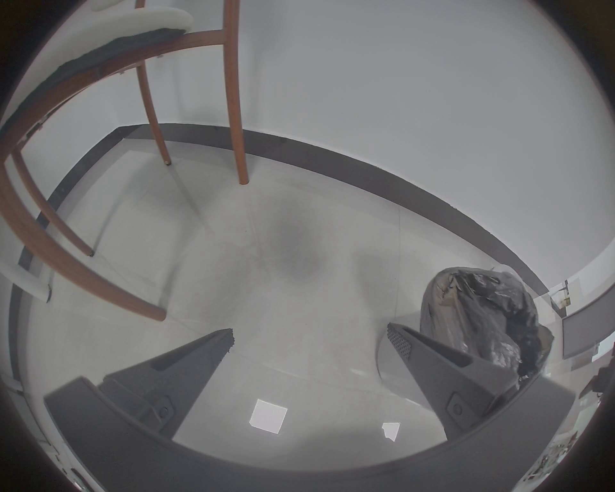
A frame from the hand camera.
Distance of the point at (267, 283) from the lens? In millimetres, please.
321
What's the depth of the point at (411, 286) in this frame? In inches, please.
14.3
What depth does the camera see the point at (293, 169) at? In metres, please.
0.505
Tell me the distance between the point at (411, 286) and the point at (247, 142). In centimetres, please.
65.5
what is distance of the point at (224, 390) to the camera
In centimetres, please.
21.2
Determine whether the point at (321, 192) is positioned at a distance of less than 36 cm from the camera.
nope
